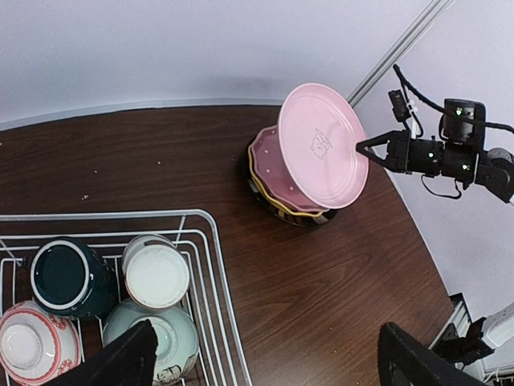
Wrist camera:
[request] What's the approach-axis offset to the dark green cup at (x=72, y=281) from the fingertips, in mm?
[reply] Something like 92 millimetres.
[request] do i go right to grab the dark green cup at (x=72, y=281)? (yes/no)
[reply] no
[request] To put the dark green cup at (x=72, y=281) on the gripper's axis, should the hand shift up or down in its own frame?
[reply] Move the gripper down.
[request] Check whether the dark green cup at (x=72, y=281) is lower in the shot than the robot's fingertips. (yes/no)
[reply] No.
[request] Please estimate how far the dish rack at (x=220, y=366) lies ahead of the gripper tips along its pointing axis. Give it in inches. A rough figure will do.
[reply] The dish rack at (x=220, y=366): 5 inches.
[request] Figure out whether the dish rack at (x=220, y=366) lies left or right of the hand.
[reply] Left.
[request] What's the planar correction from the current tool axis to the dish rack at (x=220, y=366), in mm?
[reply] It's 63 millimetres left and 256 millimetres down in the gripper's frame.
